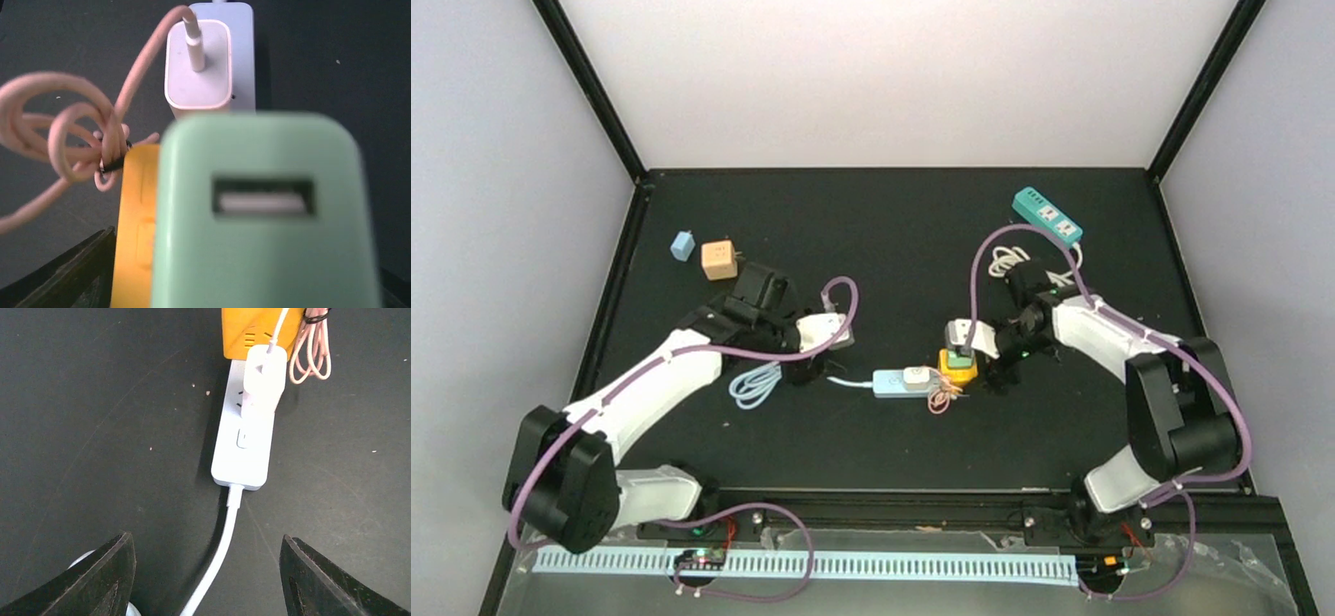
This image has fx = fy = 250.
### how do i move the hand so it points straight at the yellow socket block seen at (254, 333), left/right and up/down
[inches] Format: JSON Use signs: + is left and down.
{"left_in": -1.4, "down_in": -3.1}

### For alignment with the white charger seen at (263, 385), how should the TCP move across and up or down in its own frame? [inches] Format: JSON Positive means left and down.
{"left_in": -1.5, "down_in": -1.8}

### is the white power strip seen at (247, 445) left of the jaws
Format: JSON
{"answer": false}

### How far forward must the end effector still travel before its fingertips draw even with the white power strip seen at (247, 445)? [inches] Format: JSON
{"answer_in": 4.6}

